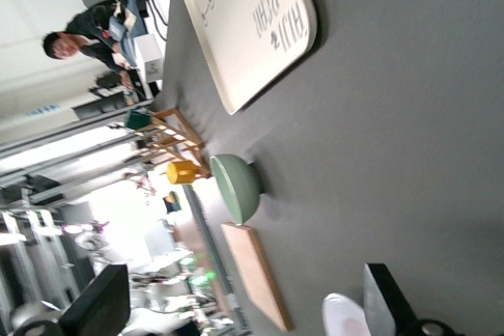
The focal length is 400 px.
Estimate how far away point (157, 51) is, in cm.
129.8
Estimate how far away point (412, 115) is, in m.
0.283
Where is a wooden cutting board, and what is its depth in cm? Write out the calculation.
Location: (263, 291)
Endpoints: (236, 226), (277, 325)
Size in the image = sqrt((277 - 236)**2 + (325 - 226)**2) = 107 px
Actual size ~ 24.6 cm
Distance from the camera = focal length * actual size / size in the image = 400 * 24.6 / 107 = 92.0 cm
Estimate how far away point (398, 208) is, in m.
0.338
